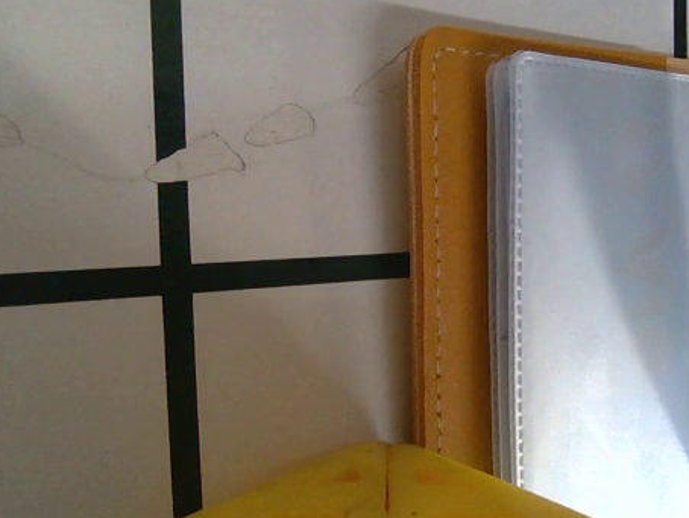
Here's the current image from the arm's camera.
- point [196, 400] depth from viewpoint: 8.4 centimeters
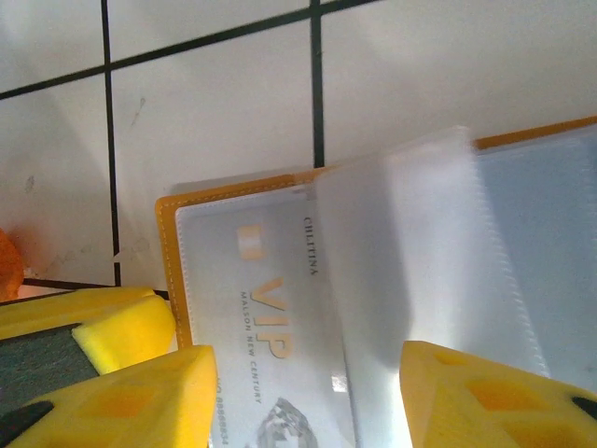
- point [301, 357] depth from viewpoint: 12.0 centimeters
